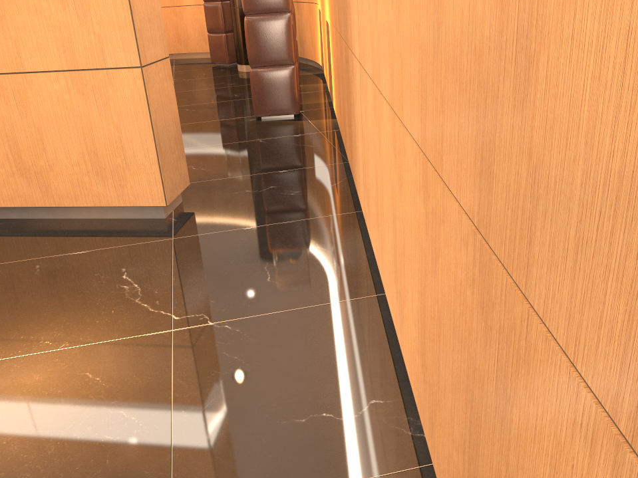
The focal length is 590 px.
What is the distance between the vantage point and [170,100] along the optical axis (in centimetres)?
364

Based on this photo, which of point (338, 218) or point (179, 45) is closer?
point (338, 218)

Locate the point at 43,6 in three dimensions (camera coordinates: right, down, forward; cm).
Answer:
(-150, -127, 320)

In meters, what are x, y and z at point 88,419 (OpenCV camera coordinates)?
(-0.79, 0.62, 2.03)

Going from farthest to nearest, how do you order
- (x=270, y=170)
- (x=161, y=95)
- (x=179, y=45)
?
1. (x=179, y=45)
2. (x=270, y=170)
3. (x=161, y=95)

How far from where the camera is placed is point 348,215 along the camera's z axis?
356 cm

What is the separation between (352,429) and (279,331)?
0.65m

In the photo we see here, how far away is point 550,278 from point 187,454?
1.48 metres

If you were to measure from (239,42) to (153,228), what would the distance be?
618 cm

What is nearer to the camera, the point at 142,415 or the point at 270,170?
the point at 142,415

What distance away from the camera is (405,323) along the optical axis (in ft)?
6.39

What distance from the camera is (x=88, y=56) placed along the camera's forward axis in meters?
3.28

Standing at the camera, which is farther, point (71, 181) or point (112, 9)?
point (71, 181)

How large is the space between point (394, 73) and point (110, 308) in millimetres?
1713

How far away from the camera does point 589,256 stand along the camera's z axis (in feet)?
1.97

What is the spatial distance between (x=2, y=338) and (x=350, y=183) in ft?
7.75

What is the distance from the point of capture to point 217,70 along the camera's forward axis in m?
9.46

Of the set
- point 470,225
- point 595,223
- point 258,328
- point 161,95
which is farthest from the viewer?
point 161,95

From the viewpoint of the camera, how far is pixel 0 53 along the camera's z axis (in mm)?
3352

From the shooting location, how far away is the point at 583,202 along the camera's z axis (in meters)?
0.60

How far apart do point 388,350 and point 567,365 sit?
1.63 meters

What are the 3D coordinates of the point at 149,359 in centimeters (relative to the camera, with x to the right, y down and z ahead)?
(-67, 48, 233)

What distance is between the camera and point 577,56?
0.59 metres
